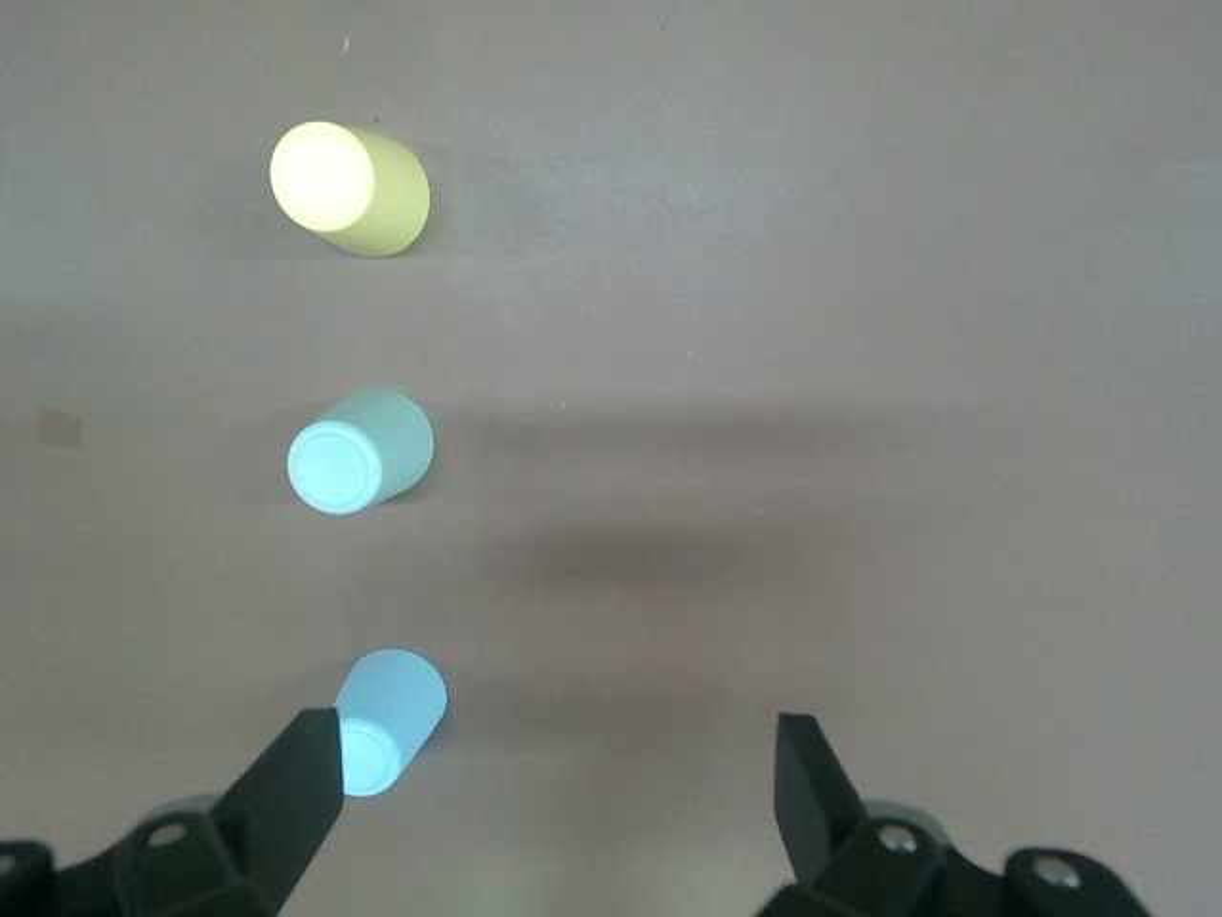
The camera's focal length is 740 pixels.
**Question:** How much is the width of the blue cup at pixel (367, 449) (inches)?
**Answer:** 2.5 inches

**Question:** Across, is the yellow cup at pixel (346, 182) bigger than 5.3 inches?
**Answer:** no

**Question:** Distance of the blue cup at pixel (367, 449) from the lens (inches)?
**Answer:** 16.7 inches

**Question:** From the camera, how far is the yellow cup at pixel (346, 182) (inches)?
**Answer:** 15.2 inches

